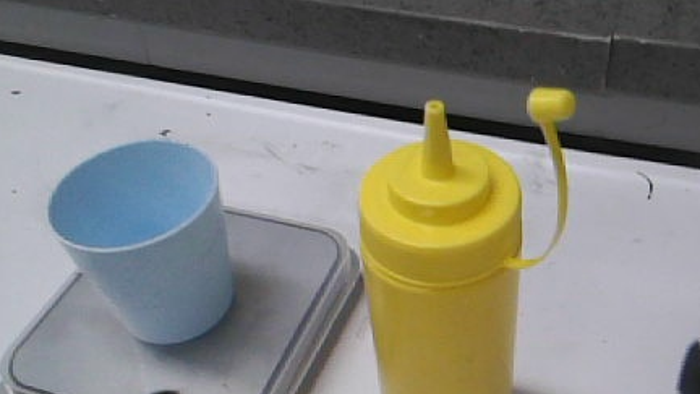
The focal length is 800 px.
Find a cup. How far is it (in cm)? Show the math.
Position in the image: (136, 214)
Edges: (124, 145), (157, 342)
Size in the image = √((157 − 124)² + (342 − 145)²) = 200 px
Actual size ≈ 9.8 cm
Depth = focal length × actual size ÷ size in the image = 800 × 9.8 ÷ 200 = 39.2 cm
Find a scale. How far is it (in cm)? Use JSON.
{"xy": [75, 372], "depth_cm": 39.8}
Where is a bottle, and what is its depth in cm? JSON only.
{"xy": [443, 218], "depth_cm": 27.9}
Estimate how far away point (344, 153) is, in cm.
57.1
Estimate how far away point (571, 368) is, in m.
0.431
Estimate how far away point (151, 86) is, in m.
0.641
